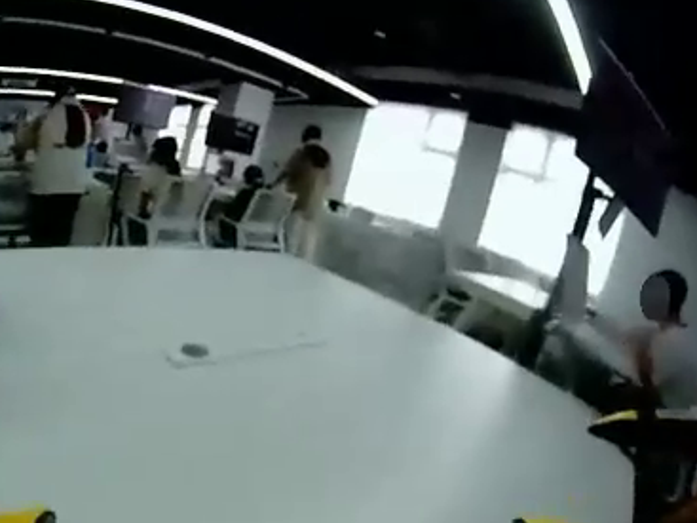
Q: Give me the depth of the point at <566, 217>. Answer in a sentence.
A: The point at <566, 217> is at a depth of 4.11 meters.
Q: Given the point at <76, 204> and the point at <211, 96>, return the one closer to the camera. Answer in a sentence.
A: The nearer to the camera, of the point at <76, 204> and the point at <211, 96>, is the point at <76, 204>.
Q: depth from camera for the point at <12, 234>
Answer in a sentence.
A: Relative to the camera, the point at <12, 234> sits at a depth of 2.13 meters.
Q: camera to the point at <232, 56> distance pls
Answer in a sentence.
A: The point at <232, 56> has a depth from the camera of 4.97 meters.
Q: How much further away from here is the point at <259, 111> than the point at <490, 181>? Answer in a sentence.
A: The extra depth of the point at <259, 111> over the point at <490, 181> is 1.46 meters.
